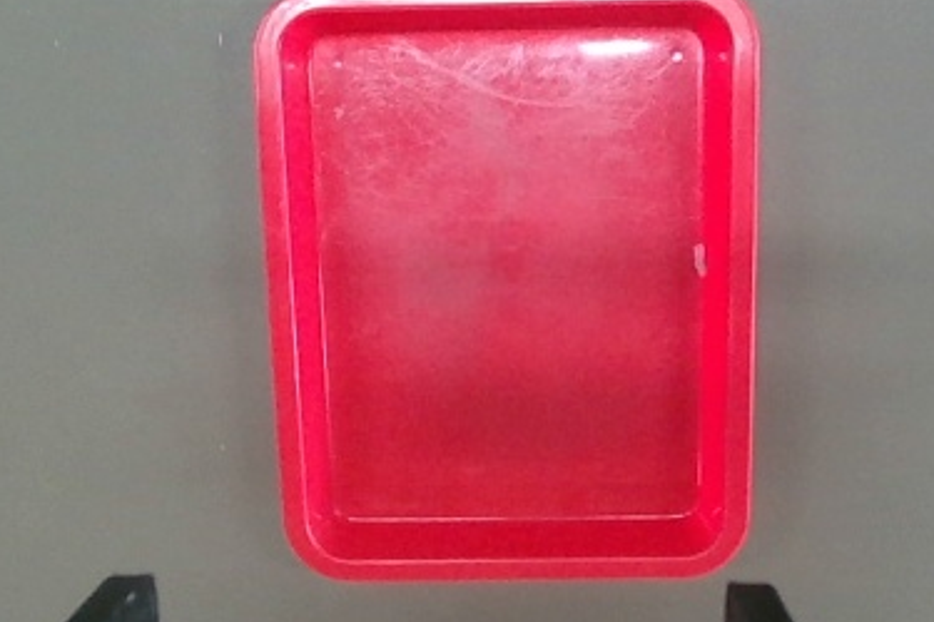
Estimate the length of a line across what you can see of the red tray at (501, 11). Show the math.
Physical size ~ 26.5 cm
Edge pixels: (269, 282), (755, 277)
Size in the image = sqrt((755 - 269)**2 + (282 - 277)**2) = 486 px
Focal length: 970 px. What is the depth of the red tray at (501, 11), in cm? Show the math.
Distance from the camera = focal length * physical size / size in the image = 970 * 26.5 / 486 = 52.9 cm
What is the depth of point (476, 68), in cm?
53.4
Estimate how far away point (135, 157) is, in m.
0.548
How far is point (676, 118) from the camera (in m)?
0.535
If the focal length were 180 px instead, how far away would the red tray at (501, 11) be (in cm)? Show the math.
Distance from the camera = focal length * physical size / size in the image = 180 * 26.5 / 486 = 9.8 cm
